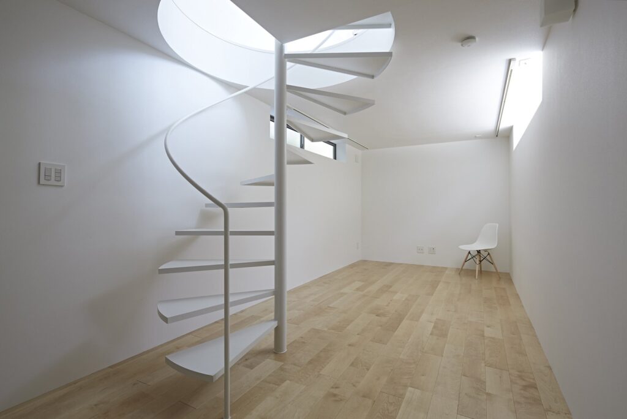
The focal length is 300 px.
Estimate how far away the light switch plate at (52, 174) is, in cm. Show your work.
Endpoints: (39, 173), (65, 173)
True span ≈ 17.4 cm
Apparent span = 65 − 39 = 26 px
Depth = focal length × true span / apparent span = 300 × 17.4 / 26 = 200.8 cm
